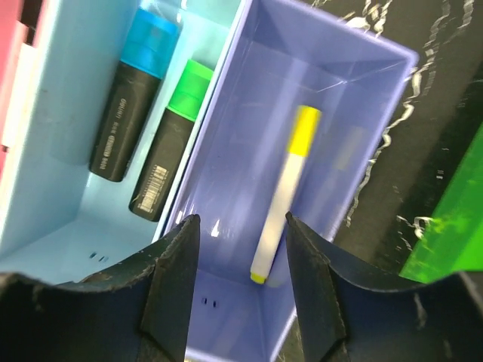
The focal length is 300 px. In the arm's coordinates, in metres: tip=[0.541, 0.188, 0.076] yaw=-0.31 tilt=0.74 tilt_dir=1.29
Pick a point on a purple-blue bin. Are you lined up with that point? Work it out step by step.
Purple-blue bin: pixel (294, 56)
Spot straight below the gripper: (243, 201)
Error right in the image ~ 0.033 m
Error up in the image ~ 0.094 m
Image right, in the arm's axes = (cos(yaw), sin(yaw)) = (cos(-0.31), sin(-0.31)) = (0.952, -0.305)
Image up, in the arm's axes = (-sin(yaw), cos(yaw)) = (0.305, 0.952)
Move = error right * image right + error up * image up = 0.033 * (0.952, -0.305) + 0.094 * (0.305, 0.952) = (0.060, 0.079) m
Goal = tip + move = (0.541, 0.188) + (0.060, 0.079) = (0.601, 0.267) m
Distance to move = sqrt(0.060**2 + 0.079**2) = 0.099 m
Lined up (within 0.02 m)? 0.099 >= 0.02, so no
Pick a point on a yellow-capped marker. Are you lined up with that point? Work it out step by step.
Yellow-capped marker: pixel (307, 118)
Spot straight below the gripper: (243, 201)
Error right in the image ~ 0.041 m
Error up in the image ~ 0.055 m
Image right, in the arm's axes = (cos(yaw), sin(yaw)) = (cos(-0.31), sin(-0.31)) = (0.952, -0.305)
Image up, in the arm's axes = (-sin(yaw), cos(yaw)) = (0.305, 0.952)
Move = error right * image right + error up * image up = 0.041 * (0.952, -0.305) + 0.055 * (0.305, 0.952) = (0.056, 0.040) m
Goal = tip + move = (0.541, 0.188) + (0.056, 0.040) = (0.597, 0.228) m
Distance to move = sqrt(0.056**2 + 0.040**2) = 0.069 m
Lined up (within 0.02 m)? 0.069 >= 0.02, so no
